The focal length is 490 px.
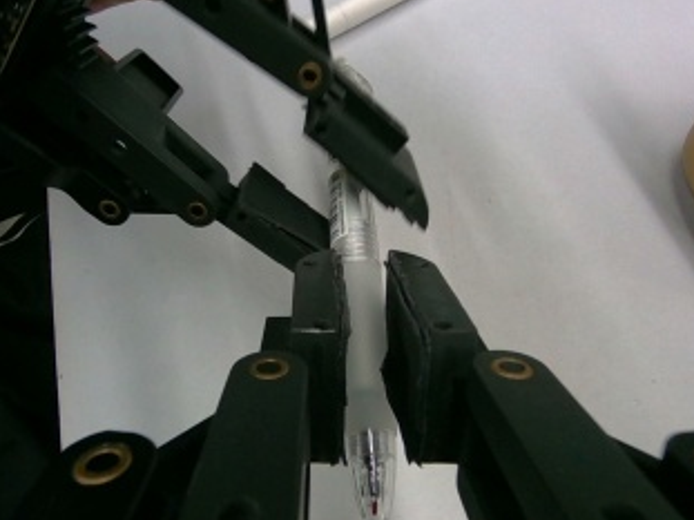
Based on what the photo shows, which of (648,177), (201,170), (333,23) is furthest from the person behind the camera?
(333,23)

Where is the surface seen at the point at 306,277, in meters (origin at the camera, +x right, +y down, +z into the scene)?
(-0.008, 0.003, 0.091)

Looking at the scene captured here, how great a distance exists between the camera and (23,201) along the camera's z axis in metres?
0.372

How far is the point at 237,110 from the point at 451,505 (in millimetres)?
181

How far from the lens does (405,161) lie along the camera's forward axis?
111 millimetres

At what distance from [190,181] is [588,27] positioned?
0.203 metres

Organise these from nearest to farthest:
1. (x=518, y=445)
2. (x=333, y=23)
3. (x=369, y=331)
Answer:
(x=518, y=445) → (x=369, y=331) → (x=333, y=23)

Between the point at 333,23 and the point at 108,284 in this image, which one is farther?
the point at 333,23

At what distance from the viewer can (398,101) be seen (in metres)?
0.217

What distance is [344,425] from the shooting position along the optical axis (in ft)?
0.276

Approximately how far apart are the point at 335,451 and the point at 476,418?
23 millimetres

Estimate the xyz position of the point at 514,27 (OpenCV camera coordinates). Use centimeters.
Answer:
(7.8, -10.8, 22.9)

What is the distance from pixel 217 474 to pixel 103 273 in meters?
0.167

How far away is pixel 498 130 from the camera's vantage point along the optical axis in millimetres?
209

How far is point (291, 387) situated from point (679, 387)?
15.8cm

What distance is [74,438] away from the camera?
6.66 inches

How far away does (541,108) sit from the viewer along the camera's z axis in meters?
0.212

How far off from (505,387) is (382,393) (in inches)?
1.03

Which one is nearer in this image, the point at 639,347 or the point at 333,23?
the point at 639,347

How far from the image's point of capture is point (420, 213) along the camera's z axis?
0.108m

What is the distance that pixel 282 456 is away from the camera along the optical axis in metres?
0.053

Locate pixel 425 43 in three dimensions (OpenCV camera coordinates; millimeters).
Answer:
(36, -102, 229)

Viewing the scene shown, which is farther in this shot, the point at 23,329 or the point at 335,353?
the point at 23,329
